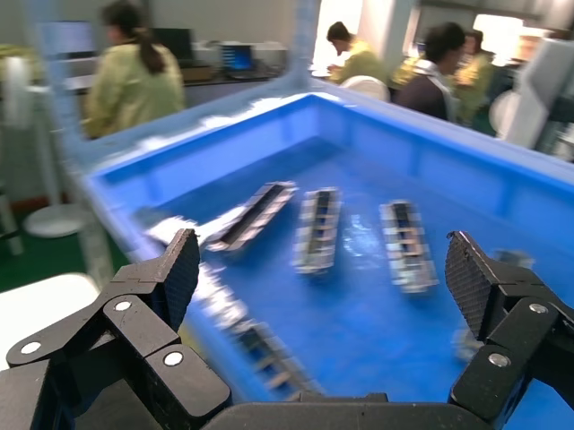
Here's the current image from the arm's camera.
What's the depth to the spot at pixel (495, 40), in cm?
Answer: Looks like 306.8 centimetres.
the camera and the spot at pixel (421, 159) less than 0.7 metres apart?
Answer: Yes.
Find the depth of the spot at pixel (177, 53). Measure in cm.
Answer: Maybe 219.6 centimetres.
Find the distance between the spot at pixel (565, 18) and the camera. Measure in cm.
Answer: 334.4 centimetres from the camera.
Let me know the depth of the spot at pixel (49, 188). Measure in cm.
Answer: 205.9 centimetres, roughly.
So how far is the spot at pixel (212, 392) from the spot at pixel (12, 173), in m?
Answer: The distance is about 2.468 metres.
